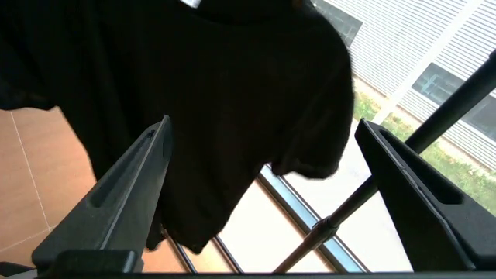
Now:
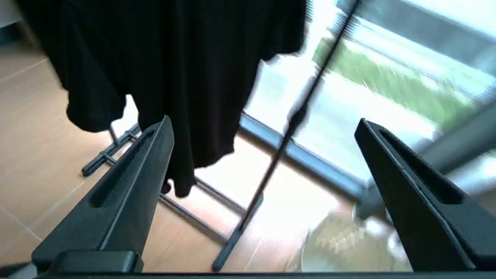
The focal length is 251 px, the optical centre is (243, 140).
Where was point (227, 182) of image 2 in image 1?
[244, 248]
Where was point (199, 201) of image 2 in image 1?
[210, 258]
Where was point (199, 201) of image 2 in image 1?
[209, 259]
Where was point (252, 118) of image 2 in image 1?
[291, 187]
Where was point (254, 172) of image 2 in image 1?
[276, 247]
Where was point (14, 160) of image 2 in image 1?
[70, 159]
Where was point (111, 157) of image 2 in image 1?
hidden
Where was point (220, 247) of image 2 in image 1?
out of view
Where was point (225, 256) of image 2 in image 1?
out of view
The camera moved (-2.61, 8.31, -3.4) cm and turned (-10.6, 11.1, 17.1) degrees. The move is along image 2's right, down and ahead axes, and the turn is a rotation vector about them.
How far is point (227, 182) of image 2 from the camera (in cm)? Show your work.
In image 1: (244, 248)
Lens distortion: small
Corrected for the turn = (244, 248) rotated by (10.6, -11.1, -17.1) degrees = (220, 200)
Shift in y = 200 - 182 = 18 px
Pixels from centre = 200 - 140 = 60 px
Depth = (focal length * move down - pixels from centre * move ahead) / shift = (251 * 8.31 - 60 * (-3.4)) / 18 = (2085.81 - (-204)) / 18 = 2289.81 / 18 = 127.2 cm
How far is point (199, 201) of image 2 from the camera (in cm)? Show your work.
In image 1: (209, 259)
Lens distortion: small
Corrected for the turn = (209, 259) rotated by (10.6, -11.1, -17.1) degrees = (192, 221)
Shift in y = 221 - 201 = 20 px
Pixels from centre = 221 - 140 = 81 px
Depth = (focal length * move down - pixels from centre * move ahead) / shift = (251 * 8.31 - 81 * (-3.4)) / 20 = (2085.81 - (-275.4)) / 20 = 2361.21 / 20 = 118.1 cm
